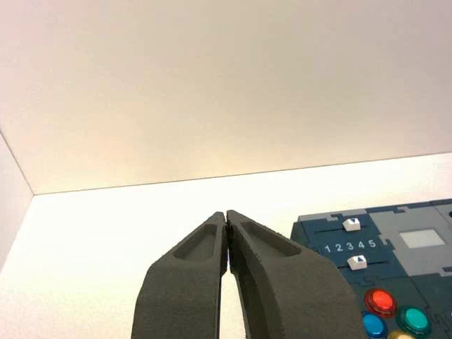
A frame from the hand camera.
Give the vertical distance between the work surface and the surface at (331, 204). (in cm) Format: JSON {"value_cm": 0.0}
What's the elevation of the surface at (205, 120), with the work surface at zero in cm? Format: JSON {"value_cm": 13.5}
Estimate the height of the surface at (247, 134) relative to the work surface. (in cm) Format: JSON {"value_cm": 9.6}
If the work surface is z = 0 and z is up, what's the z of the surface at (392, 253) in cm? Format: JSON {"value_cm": 8.8}
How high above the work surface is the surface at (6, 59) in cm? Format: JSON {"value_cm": 27.0}
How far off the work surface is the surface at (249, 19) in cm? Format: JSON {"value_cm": 29.8}
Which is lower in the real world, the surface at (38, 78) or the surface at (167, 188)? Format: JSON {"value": "surface at (167, 188)"}
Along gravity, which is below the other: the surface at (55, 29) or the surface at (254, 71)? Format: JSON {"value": "surface at (254, 71)"}
